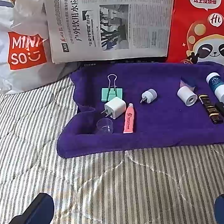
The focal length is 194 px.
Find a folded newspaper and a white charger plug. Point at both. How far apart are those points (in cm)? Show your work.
Folded newspaper: pixel (106, 18), depth ≈ 34.7 cm
White charger plug: pixel (114, 107), depth ≈ 33.6 cm
Offset in the image plane ≈ 19.9 cm
Depth offset = 34.7 - 33.6 = 1.1 cm
Straight-line distance = √(offset in the image plane² + depth offset²) = √(19.9² + 1.1²) = 19.9 cm
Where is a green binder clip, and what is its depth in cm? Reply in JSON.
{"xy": [112, 91], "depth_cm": 37.5}
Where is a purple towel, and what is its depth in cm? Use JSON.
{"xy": [163, 123], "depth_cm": 34.9}
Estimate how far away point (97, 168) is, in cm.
29.4
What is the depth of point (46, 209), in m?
0.093
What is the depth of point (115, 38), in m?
0.374
